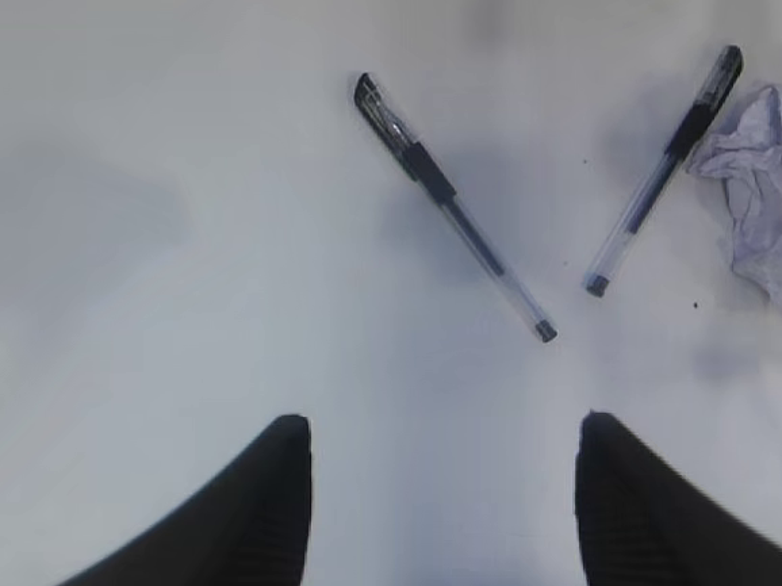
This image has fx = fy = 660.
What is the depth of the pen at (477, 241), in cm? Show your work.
True span ≈ 15.0 cm
Edges: (357, 84), (552, 339)
Span in pixels = √((552 - 357)² + (339 - 84)²) = 321 px
Depth = focal length × true span / span in pixels = 660 × 15.0 / 321 = 30.8 cm
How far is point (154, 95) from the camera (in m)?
0.291
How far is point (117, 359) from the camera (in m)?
0.284
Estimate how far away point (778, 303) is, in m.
0.335
